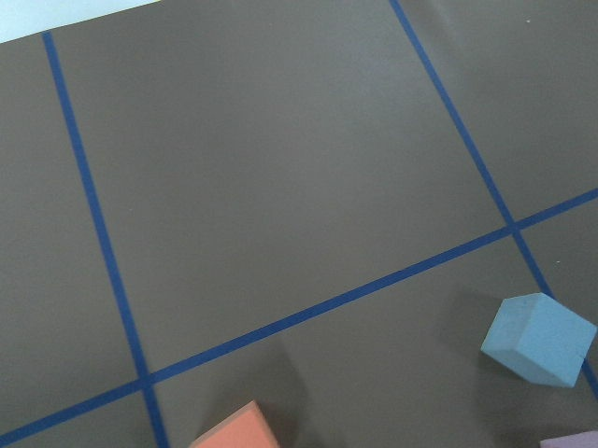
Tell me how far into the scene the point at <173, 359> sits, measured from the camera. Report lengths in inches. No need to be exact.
I'd say 16 in.
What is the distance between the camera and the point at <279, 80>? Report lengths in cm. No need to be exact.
The depth is 49 cm.
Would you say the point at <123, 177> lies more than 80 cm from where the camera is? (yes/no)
no
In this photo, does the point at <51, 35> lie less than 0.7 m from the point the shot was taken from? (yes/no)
yes
